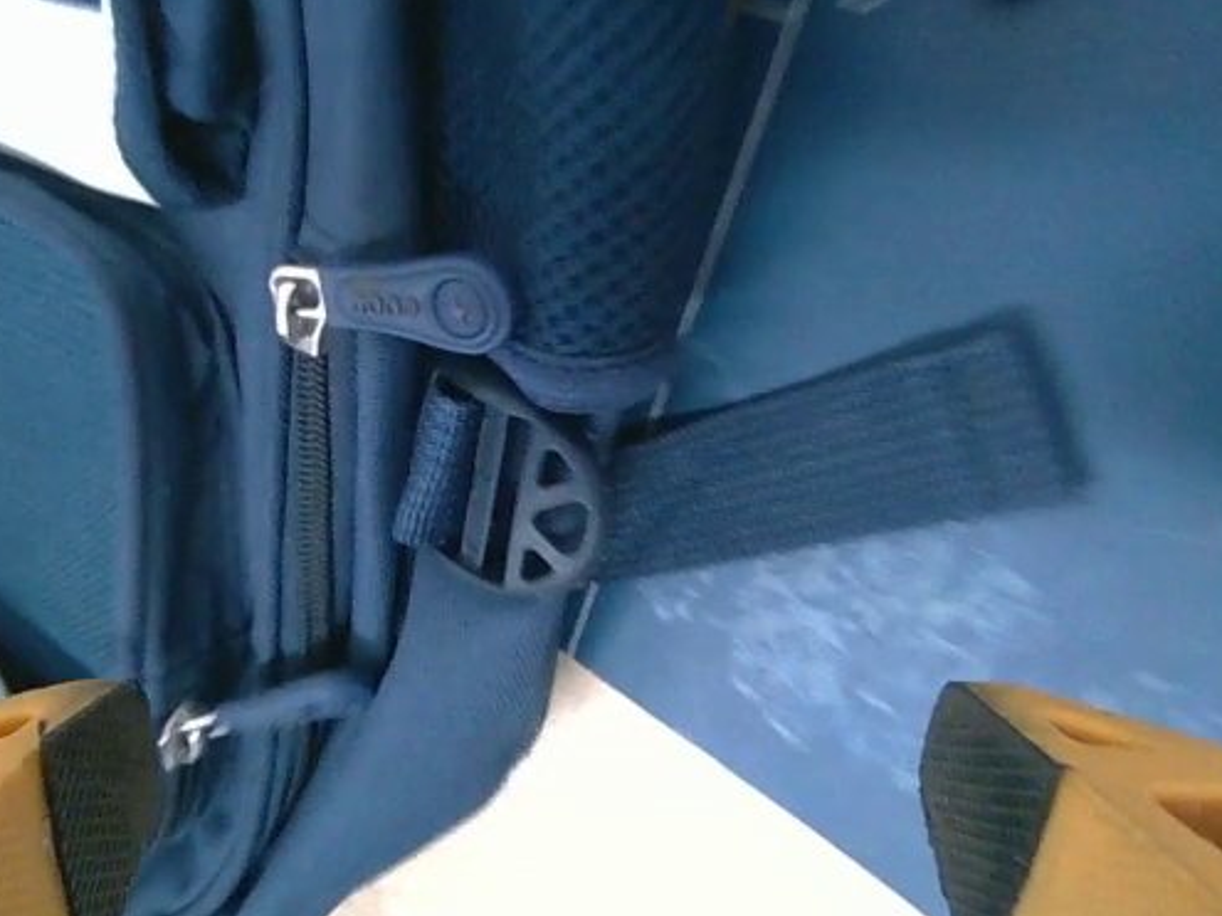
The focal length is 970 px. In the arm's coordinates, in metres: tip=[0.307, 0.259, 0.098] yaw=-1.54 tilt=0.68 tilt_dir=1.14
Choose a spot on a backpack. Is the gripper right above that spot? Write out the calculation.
Backpack: at (235, 161)
Going straight down, the gripper lands at: (813, 544)
Gap right in the image ≈ -0.077 m
Gap up in the image ≈ 0.059 m
Image right, in the arm's axes = (cos(yaw), sin(yaw)) = (cos(-1.54), sin(-1.54)) = (0.031, -1.000)
Image up, in the arm's axes = (-sin(yaw), cos(yaw)) = (1.000, 0.031)
Move = gap right * image right + gap up * image up = -0.077 * (0.031, -1.000) + 0.059 * (1.000, 0.031) = (0.057, 0.079) m
Target = tip + move = (0.307, 0.259) + (0.057, 0.079) = (0.364, 0.338) m
Length of the move = sqrt(0.057^2 + 0.079^2) = 0.097 m
Lined up (within 0.02 m)? 0.097 >= 0.02, so no
